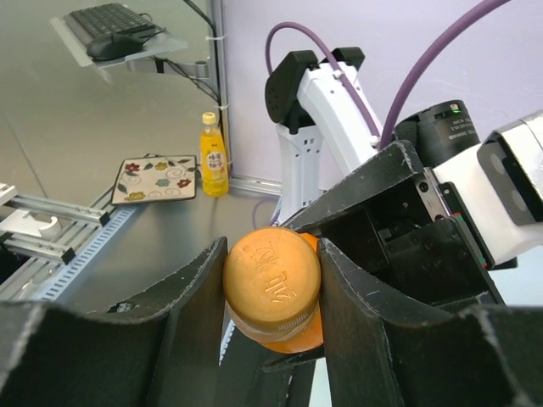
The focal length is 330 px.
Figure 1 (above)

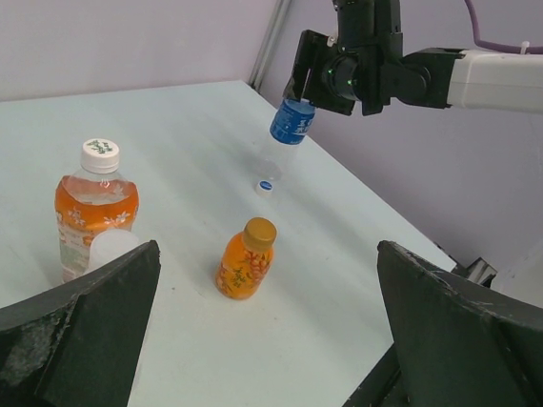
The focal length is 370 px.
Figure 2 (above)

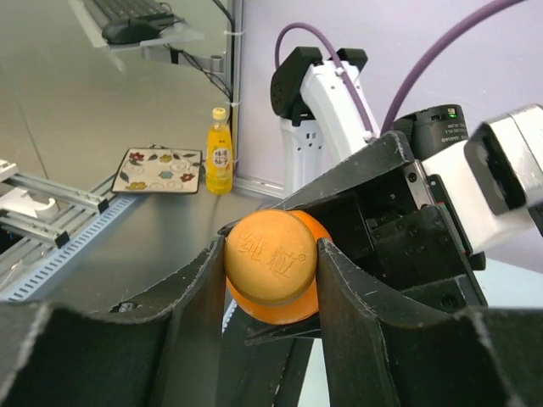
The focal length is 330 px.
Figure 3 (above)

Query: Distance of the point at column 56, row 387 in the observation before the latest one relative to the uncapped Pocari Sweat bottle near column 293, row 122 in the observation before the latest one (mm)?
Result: roughly 558 millimeters
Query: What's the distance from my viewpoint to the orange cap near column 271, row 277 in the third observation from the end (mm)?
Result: roughly 121 millimeters
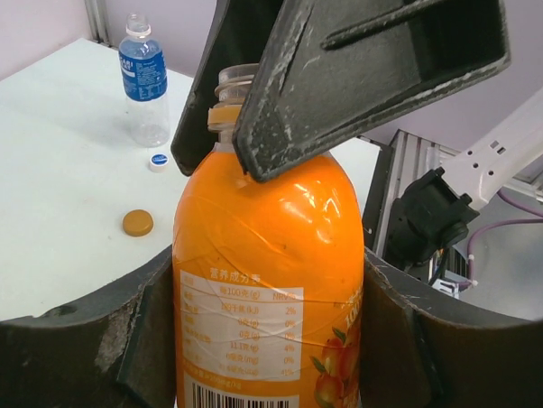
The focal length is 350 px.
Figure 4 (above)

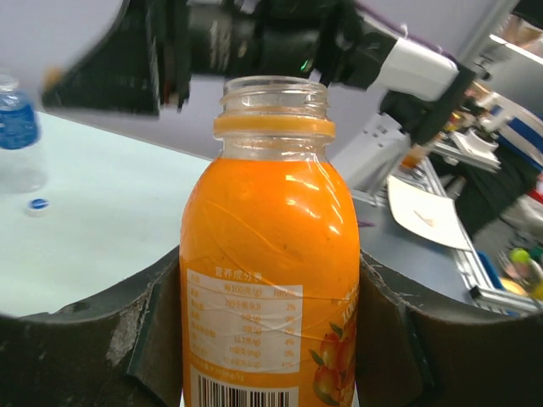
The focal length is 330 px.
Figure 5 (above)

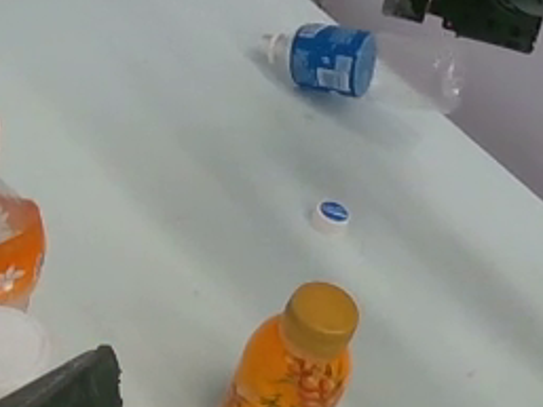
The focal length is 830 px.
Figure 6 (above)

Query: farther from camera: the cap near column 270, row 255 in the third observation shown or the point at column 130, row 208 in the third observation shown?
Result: the point at column 130, row 208 in the third observation shown
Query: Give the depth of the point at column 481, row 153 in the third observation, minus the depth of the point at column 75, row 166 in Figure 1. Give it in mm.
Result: -993 millimeters
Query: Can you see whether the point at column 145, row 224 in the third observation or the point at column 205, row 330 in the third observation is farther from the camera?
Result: the point at column 145, row 224 in the third observation
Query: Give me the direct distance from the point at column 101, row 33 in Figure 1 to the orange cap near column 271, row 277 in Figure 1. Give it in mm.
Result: roughly 746 millimeters
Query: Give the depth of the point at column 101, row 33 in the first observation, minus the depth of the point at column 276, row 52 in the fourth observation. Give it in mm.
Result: 584 millimeters
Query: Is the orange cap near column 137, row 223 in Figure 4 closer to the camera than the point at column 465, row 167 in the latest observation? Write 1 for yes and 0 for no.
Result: 1
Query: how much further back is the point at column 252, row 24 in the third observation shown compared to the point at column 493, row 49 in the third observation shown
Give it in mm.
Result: roughly 102 millimeters
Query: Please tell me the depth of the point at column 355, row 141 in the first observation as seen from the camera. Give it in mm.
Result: roughly 336 millimeters
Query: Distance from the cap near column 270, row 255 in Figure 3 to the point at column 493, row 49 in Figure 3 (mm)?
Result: roughly 687 millimeters
